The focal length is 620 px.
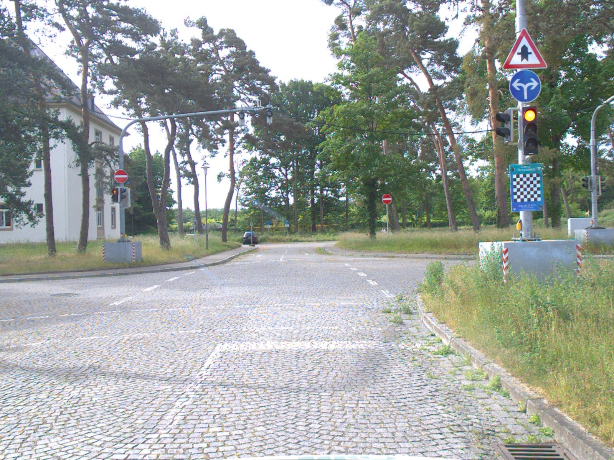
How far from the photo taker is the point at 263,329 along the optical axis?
9.50 m

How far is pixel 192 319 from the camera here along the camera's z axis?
1089 centimetres

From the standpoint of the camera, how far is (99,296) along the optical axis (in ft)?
52.0

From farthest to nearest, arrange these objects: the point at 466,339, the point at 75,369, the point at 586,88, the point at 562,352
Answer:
the point at 586,88, the point at 466,339, the point at 75,369, the point at 562,352

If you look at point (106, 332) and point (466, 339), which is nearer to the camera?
point (466, 339)

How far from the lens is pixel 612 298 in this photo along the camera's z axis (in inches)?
315

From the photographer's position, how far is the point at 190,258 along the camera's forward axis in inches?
1312

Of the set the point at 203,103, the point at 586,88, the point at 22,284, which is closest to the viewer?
the point at 22,284

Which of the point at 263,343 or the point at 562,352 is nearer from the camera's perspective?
the point at 562,352

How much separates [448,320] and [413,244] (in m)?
26.2

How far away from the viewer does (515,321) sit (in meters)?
6.92

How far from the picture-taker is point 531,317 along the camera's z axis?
23.6 ft

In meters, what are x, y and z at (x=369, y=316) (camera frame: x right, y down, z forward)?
(1.09, 1.44, 10.79)

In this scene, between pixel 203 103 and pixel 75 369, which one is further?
pixel 203 103

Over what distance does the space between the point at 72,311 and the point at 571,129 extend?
38.6 meters

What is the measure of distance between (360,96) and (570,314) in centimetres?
3775

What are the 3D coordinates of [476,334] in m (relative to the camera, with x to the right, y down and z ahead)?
(2.15, 1.26, 7.81)

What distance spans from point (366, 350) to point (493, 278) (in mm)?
2497

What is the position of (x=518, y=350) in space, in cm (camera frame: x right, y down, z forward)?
(228, 125, 668)

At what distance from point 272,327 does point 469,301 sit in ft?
10.1

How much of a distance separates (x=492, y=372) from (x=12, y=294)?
14.7 metres

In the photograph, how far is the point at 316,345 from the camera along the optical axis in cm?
817

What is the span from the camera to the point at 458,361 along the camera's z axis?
7301mm
